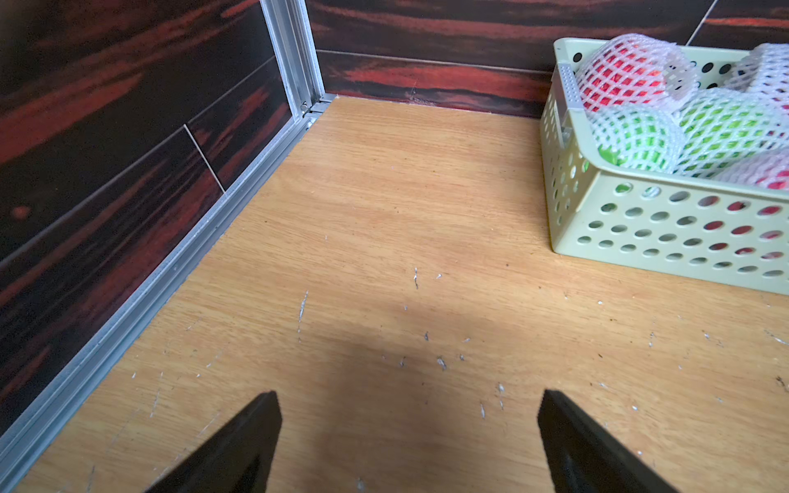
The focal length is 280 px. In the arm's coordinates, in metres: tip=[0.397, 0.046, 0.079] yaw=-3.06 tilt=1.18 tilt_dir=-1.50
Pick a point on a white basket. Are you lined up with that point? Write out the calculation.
White basket: pixel (688, 226)
Where the gripper would land if lowered vertically: (402, 442)
Offset right in the picture ≈ 0.182 m
Offset up in the picture ≈ 0.101 m
Picture right, in the arm's axes = (cos(yaw), sin(yaw)) = (cos(-3.06), sin(-3.06)) = (-0.997, -0.082)
Picture up, in the arm's axes = (-sin(yaw), cos(yaw)) = (0.082, -0.997)
Move = offset right · picture right + offset up · picture up = 0.182 · (-0.997, -0.082) + 0.101 · (0.082, -0.997) = (-0.173, -0.116) m
Goal = tip + move = (0.397, 0.046) + (-0.173, -0.116) = (0.224, -0.070) m
Distance to move = √((-0.173)² + (-0.116)²) = 0.208 m
Lined up (within 0.02 m)? 0.208 ≥ 0.02, so no
